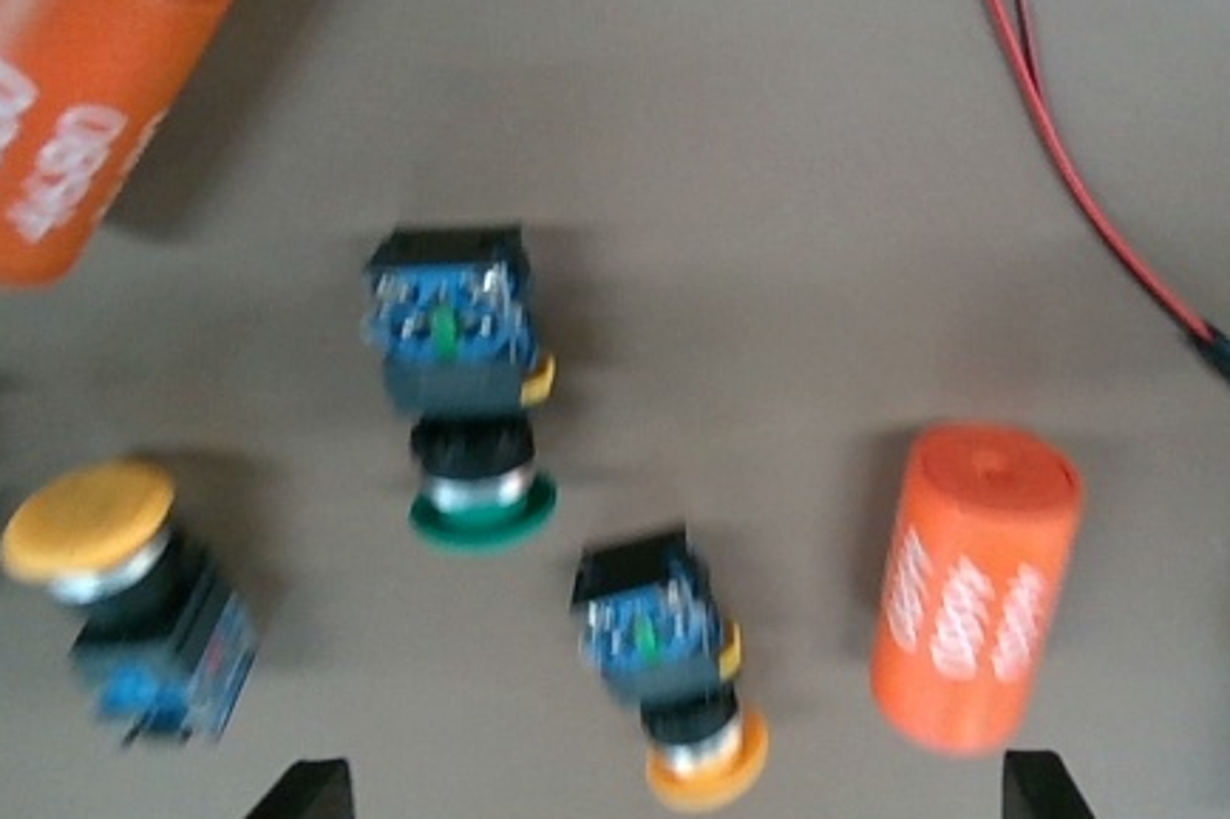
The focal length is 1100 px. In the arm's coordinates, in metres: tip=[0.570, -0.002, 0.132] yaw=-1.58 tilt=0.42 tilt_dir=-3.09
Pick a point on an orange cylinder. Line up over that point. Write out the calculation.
Orange cylinder: at (60, 26)
Spot straight below the gripper: (697, 331)
Error right in the picture: about -0.118 m
Error up in the picture: about 0.092 m
Picture right, in the arm's axes = (cos(yaw), sin(yaw)) = (cos(-1.58), sin(-1.58)) = (-0.009, -1.000)
Picture up, in the arm's axes = (-sin(yaw), cos(yaw)) = (1.000, -0.009)
Move = error right * picture right + error up * picture up = -0.118 * (-0.009, -1.000) + 0.092 * (1.000, -0.009) = (0.093, 0.117) m
Goal = tip + move = (0.570, -0.002) + (0.093, 0.117) = (0.663, 0.115) m
Distance to move = sqrt(0.093^2 + 0.117^2) = 0.149 m
Lined up before the move (within 0.02 m)? 0.149 >= 0.02, so no
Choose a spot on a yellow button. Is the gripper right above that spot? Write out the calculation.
Yellow button: at (86, 522)
Spot straight below the gripper: (697, 331)
Error right in the picture: about -0.158 m
Error up in the picture: about -0.033 m
Picture right, in the arm's axes = (cos(yaw), sin(yaw)) = (cos(-1.58), sin(-1.58)) = (-0.009, -1.000)
Picture up, in the arm's axes = (-sin(yaw), cos(yaw)) = (1.000, -0.009)
Move = error right * picture right + error up * picture up = -0.158 * (-0.009, -1.000) + (-0.033) * (1.000, -0.009) = (-0.032, 0.158) m
Goal = tip + move = (0.570, -0.002) + (-0.032, 0.158) = (0.538, 0.156) m
Distance to move = sqrt((-0.032)^2 + 0.158^2) = 0.161 m
Lined up (within 0.02 m)? 0.161 >= 0.02, so no
